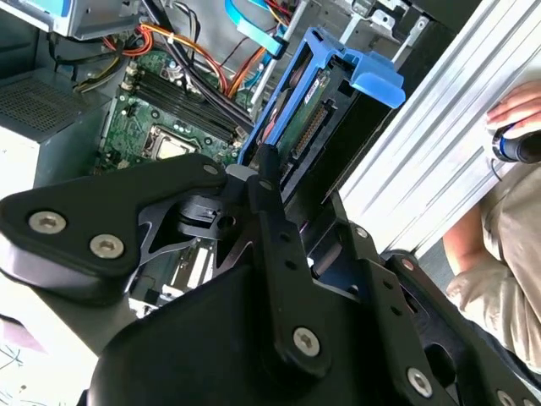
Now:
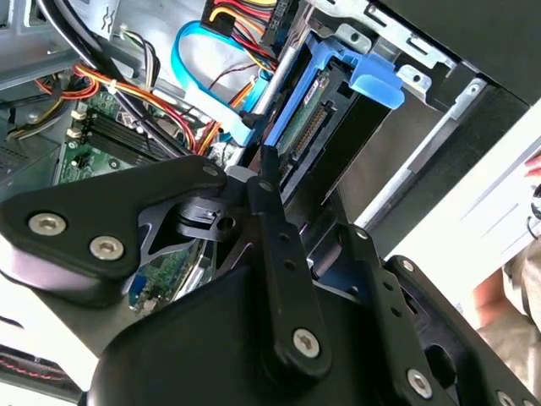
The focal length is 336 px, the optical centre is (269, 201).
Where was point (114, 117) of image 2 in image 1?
[158, 73]
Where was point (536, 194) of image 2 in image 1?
[496, 138]
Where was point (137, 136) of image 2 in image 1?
[176, 89]
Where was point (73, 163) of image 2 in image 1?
[123, 112]
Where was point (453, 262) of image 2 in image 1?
[434, 203]
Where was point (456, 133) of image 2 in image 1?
[411, 55]
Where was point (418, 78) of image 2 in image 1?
[386, 19]
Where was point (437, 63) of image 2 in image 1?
[396, 6]
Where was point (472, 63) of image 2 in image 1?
[419, 6]
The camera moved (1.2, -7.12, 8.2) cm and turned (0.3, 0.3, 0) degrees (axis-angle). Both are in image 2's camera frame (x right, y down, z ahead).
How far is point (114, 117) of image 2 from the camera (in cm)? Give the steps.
In image 1: (158, 73)
Lens distortion: small
Corrected for the turn = (158, 73) rotated by (-0.3, -0.3, 0) degrees = (156, 75)
Parallax in x = 156 − 114 = 42 px
Pixels from centre = 156 − 269 = -113 px
Depth = (focal length × move right − pixels from centre × move ahead) / parallax = (336 × 1.2 − (-113) × 8.2) / 42 = (403.2 − (-926.6)) / 42 = 1329.8 / 42 = 31.7 cm
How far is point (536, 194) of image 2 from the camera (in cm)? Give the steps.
In image 1: (496, 138)
Lens distortion: small
Corrected for the turn = (496, 138) rotated by (-0.3, -0.3, 0) degrees = (493, 140)
Parallax in y = 140 − 194 = -54 px
Pixels from centre = 140 − 201 = -61 px
Depth = (focal length × move down − pixels from centre × move ahead) / parallax = (336 × (-7.12) − (-61) × 8.2) / (-54) = (-2392.32 − (-500.2)) / (-54) = -1892.12 / (-54) = 35.0 cm
